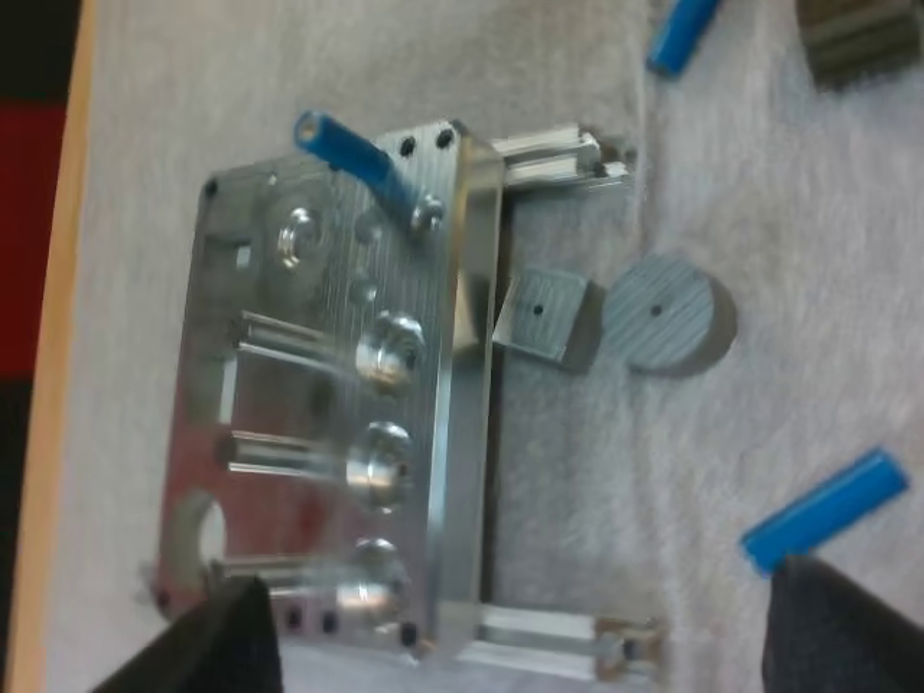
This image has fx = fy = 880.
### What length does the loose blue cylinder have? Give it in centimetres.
6.4 cm

